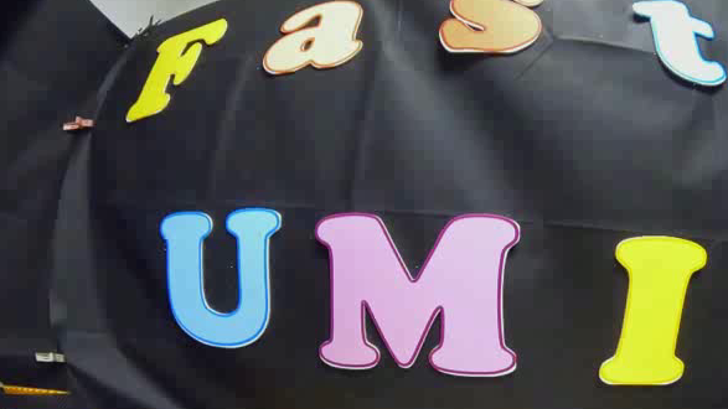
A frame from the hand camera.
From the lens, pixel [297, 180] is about 759 mm away.
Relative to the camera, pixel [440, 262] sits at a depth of 631 mm.
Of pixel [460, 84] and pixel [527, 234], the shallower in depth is pixel [527, 234].
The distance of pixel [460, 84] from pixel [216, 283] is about 637 mm.
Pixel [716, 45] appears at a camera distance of 562 mm.
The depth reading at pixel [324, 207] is 728 mm.
